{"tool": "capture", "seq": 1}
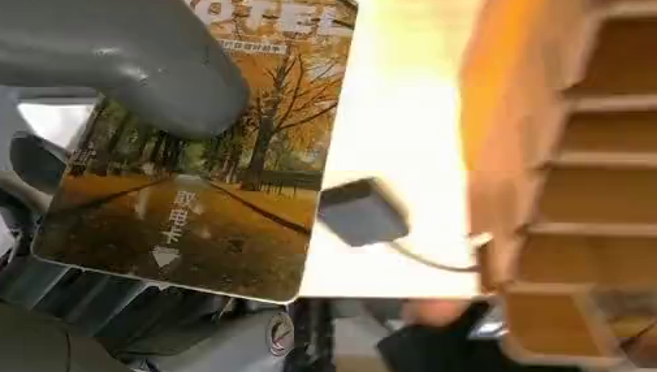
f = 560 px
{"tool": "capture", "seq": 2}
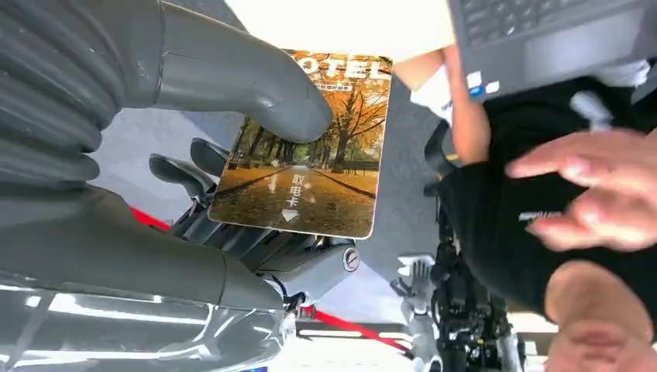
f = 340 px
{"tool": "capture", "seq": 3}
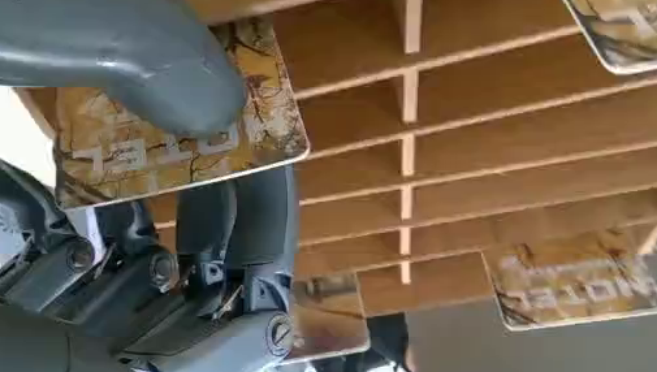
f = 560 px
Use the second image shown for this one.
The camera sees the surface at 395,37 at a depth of 46.7 cm.
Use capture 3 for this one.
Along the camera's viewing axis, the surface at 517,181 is 25.0 cm out.
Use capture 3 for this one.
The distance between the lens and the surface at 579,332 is 39.1 cm.
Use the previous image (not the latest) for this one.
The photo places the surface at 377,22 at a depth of 44.9 cm.
